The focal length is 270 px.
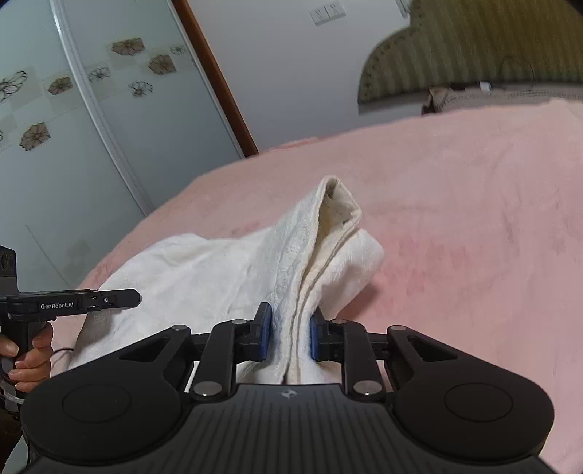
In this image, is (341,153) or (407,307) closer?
(407,307)

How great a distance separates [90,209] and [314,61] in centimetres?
142.7

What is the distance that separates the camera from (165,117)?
1.240 meters

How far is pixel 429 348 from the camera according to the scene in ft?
0.255

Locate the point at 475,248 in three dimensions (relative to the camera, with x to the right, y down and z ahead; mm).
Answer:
(197, 0, 242)

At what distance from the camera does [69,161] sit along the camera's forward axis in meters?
0.798

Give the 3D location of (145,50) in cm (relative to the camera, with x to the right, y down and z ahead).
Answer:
(-83.1, -113.7, 107.3)

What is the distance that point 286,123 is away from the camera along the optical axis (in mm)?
1688

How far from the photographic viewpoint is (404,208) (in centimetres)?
35.1

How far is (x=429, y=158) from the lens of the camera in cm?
44.5

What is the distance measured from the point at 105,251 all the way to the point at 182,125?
0.822 m

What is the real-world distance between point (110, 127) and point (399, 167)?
1.226 m

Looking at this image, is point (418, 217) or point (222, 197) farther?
point (222, 197)

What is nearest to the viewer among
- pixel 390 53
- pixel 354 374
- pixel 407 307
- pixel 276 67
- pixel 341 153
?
pixel 354 374

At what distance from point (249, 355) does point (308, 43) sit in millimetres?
1712

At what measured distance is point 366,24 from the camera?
104.7cm

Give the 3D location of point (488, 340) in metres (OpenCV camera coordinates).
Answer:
(0.153, 0.071, 0.161)

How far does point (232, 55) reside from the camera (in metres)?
1.495

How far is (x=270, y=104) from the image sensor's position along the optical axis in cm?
162.8

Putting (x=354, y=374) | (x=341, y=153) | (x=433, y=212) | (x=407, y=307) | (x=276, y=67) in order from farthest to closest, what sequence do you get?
1. (x=276, y=67)
2. (x=341, y=153)
3. (x=433, y=212)
4. (x=407, y=307)
5. (x=354, y=374)

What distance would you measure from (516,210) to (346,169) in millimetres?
359

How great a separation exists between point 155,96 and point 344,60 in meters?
1.072

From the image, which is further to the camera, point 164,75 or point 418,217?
point 164,75
